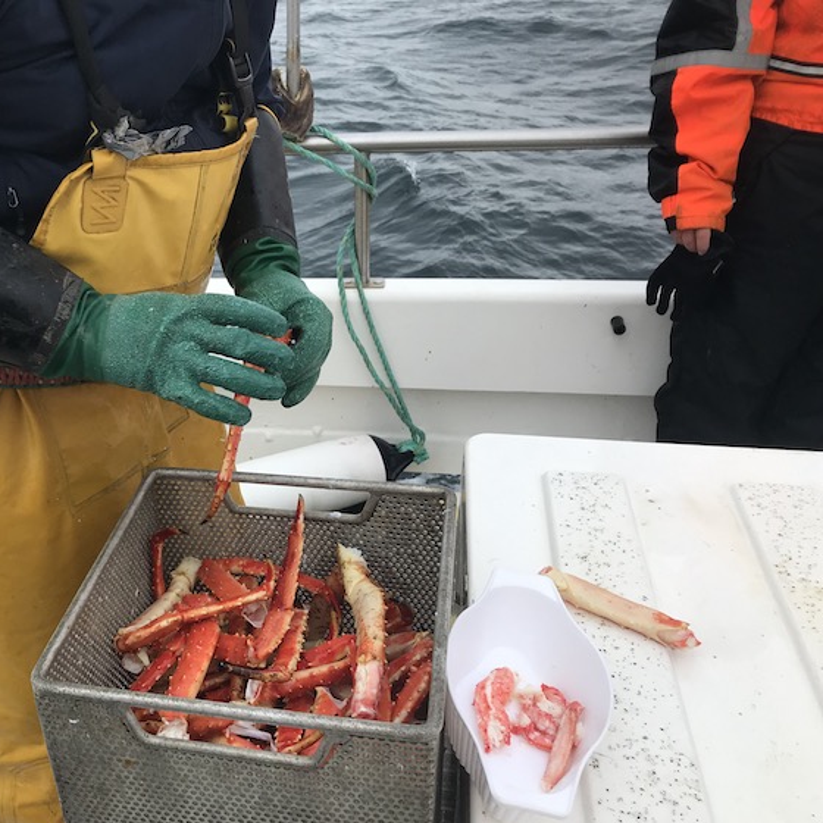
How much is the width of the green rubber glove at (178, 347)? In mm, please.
Roughly 105mm.
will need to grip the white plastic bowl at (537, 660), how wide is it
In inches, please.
Roughly 5.7in.
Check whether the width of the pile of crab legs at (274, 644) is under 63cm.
Yes.
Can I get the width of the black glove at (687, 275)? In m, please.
Roughly 0.090m.
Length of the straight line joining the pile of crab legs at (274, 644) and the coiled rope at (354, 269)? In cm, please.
Roughly 131.5cm.
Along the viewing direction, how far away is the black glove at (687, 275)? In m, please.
Roughly 2.116m.
